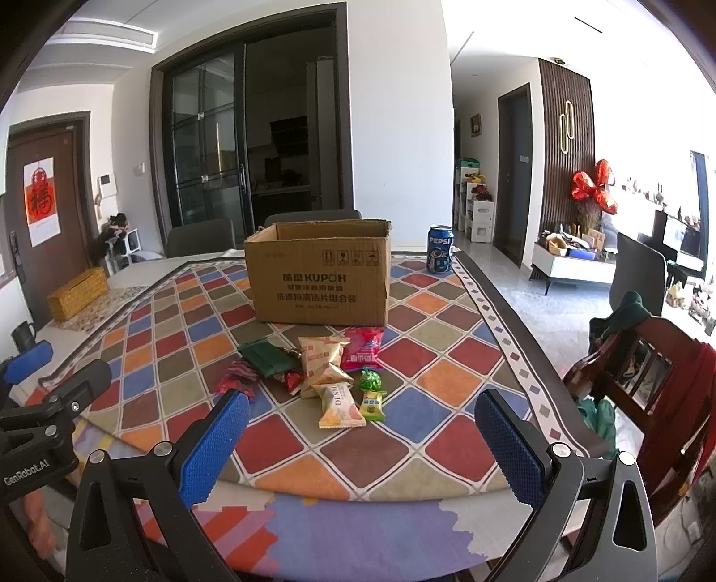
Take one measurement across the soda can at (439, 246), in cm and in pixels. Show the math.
Actual size: about 11.4 cm
Opposite edges: (438, 273), (441, 225)
Size in pixels = sqrt((441 - 438)^2 + (273 - 225)^2) = 48 px
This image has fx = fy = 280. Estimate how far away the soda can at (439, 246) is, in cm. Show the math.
Distance = focal length * actual size / size in pixels = 280 * 11.4 / 48 = 66.5 cm
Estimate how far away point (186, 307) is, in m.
0.55
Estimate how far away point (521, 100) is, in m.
2.06
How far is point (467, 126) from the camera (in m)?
3.70
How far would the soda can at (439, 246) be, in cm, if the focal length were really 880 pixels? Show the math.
Distance = focal length * actual size / size in pixels = 880 * 11.4 / 48 = 209.0 cm
